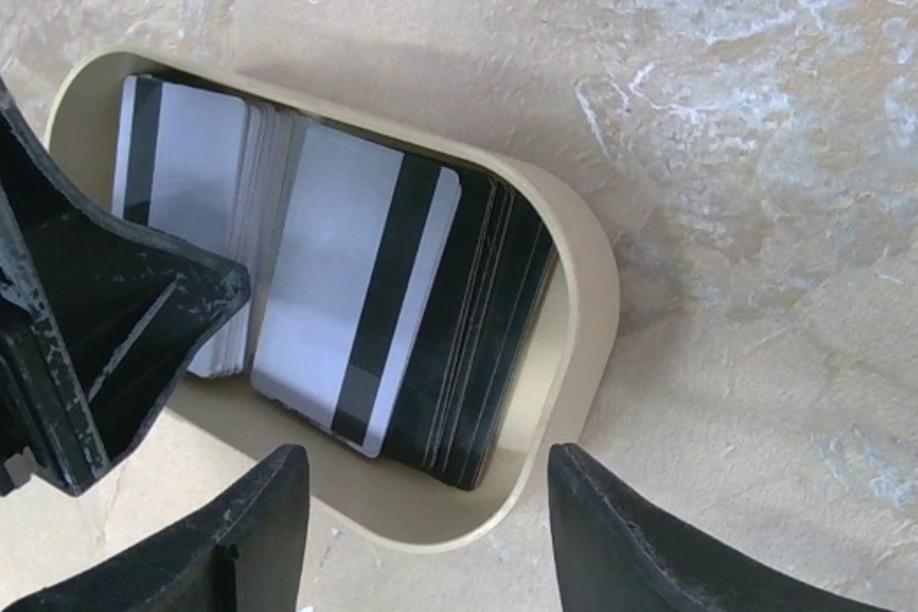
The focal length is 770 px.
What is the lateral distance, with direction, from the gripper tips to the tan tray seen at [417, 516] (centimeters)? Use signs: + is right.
-0.3
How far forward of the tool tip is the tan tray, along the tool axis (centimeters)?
2.0
